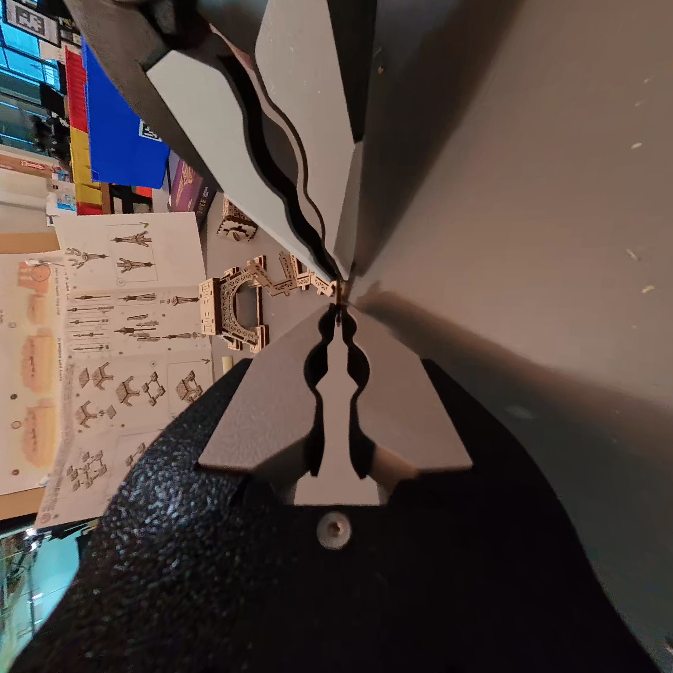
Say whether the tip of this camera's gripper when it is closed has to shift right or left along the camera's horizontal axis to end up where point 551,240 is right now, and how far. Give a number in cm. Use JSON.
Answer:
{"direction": "right", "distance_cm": 6.8}

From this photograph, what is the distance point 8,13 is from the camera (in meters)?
2.086

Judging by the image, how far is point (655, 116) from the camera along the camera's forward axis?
72mm

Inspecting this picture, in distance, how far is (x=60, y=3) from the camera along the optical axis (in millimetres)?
2249

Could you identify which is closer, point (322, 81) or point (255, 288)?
point (322, 81)

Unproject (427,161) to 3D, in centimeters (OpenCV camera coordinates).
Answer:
(3.9, -7.5, 12.1)

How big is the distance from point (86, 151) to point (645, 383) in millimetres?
2208

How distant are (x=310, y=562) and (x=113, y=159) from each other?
62.9 cm

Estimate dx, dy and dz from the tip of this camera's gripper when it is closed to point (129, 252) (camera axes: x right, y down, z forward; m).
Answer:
(-0.251, -0.088, 0.191)

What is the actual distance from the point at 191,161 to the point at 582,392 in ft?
0.522

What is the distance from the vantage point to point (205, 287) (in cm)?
24.4

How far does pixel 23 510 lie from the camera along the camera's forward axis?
0.321 metres

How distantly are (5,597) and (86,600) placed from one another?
6.510 meters

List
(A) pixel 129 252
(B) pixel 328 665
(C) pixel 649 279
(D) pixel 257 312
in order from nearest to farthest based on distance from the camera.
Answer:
(B) pixel 328 665 < (C) pixel 649 279 < (D) pixel 257 312 < (A) pixel 129 252

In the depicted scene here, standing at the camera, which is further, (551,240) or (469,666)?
(551,240)

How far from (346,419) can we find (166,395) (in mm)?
277

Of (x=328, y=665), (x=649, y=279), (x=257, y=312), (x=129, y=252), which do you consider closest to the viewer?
(x=328, y=665)

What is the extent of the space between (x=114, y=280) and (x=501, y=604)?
0.441m

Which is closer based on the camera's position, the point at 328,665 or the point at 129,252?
the point at 328,665

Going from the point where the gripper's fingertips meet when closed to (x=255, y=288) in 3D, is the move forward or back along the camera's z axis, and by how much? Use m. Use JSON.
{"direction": "forward", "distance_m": 0.102}

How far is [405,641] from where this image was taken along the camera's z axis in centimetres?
3.9

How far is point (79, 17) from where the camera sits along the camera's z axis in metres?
0.085

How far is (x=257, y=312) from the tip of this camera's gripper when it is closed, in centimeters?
11.6

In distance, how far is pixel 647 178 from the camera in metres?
0.074

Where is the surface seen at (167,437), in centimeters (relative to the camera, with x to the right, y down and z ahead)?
(-4.2, 2.5, 7.0)

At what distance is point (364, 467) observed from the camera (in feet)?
0.243

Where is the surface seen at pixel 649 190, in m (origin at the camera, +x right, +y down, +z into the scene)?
(0.082, -0.038, 0.074)
